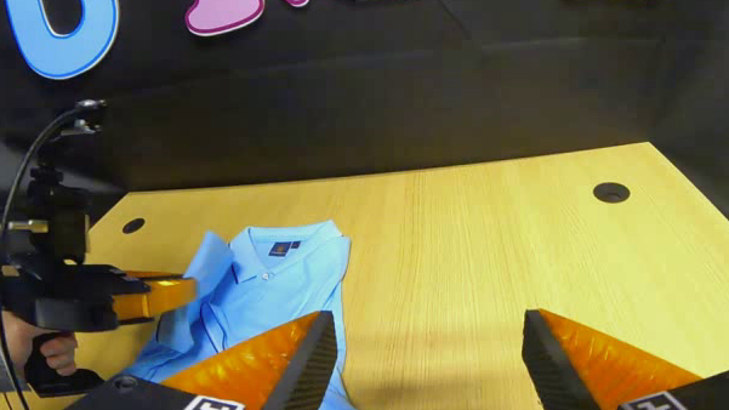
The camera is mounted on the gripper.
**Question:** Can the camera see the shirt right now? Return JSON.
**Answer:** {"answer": true}

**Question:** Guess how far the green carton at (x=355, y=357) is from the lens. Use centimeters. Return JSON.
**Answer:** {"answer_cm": null}

